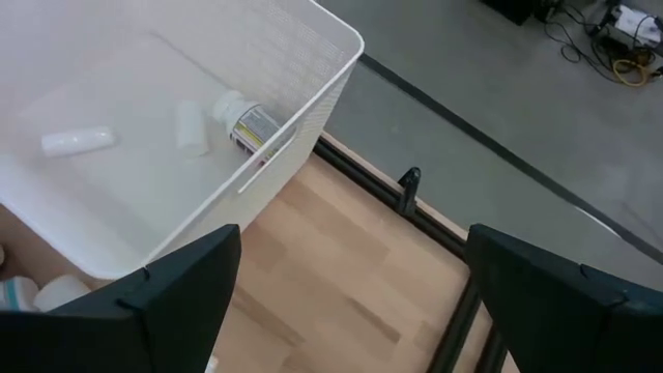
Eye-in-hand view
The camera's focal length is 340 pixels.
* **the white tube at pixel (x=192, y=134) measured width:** 4 cm
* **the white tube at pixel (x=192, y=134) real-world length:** 8 cm
